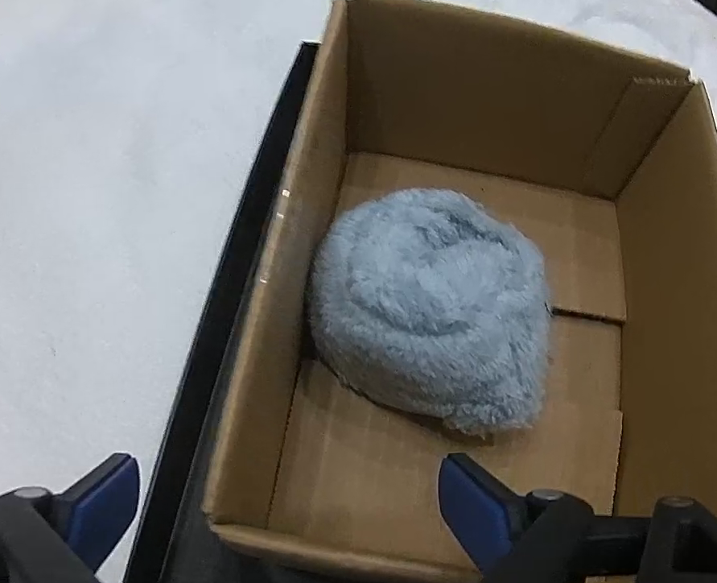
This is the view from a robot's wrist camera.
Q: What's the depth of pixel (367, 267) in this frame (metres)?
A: 0.184 metres
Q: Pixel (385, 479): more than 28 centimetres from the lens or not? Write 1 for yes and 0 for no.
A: 0
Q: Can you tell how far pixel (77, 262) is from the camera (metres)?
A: 0.269 metres
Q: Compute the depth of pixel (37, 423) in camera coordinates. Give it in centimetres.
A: 23.1 centimetres
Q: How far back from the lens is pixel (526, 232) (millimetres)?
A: 269 millimetres
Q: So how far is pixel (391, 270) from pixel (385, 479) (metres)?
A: 0.086 metres
